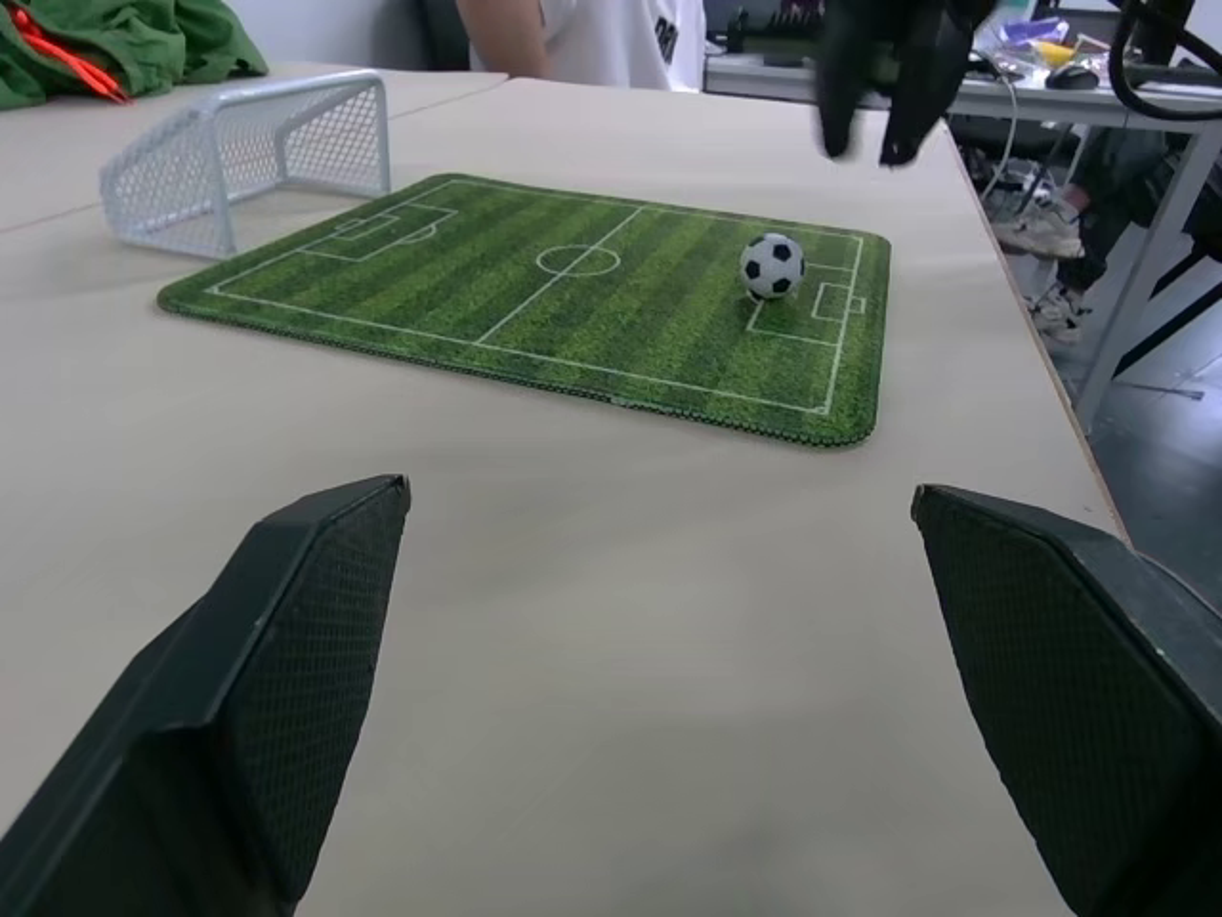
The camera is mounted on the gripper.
**teleop here, will the soccer ball fit between the pads at 0.4 in open? Write 1 for yes and 0 for no.**
0

**The person or the soccer ball, farther from camera?**
The person, it's more distant.

